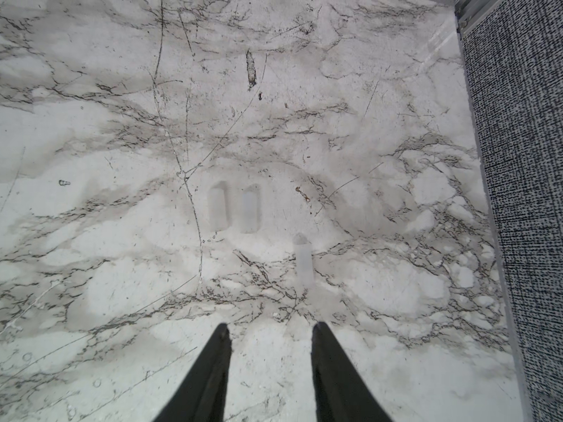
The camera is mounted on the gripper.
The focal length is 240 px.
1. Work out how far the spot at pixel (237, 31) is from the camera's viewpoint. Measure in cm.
25.9
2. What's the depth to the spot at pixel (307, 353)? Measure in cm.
21.7
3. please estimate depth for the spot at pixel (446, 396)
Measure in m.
0.240
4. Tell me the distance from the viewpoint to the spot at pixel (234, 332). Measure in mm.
207
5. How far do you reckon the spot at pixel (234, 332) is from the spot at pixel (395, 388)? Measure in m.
0.161
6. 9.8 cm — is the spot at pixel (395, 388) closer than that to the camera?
No.
